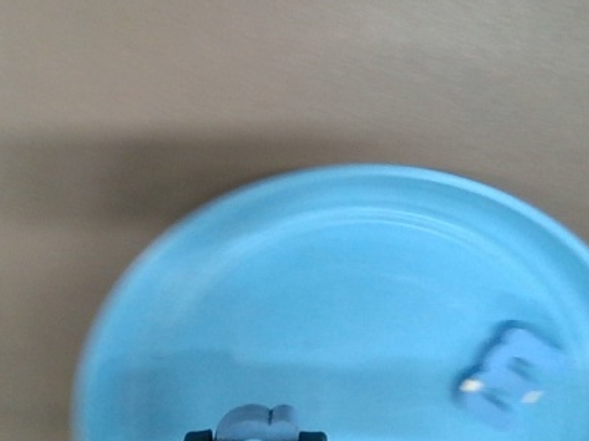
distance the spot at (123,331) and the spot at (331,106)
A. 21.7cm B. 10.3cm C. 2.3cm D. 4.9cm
B
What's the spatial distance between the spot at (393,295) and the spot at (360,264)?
1.6cm
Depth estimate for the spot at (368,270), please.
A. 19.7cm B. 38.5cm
A
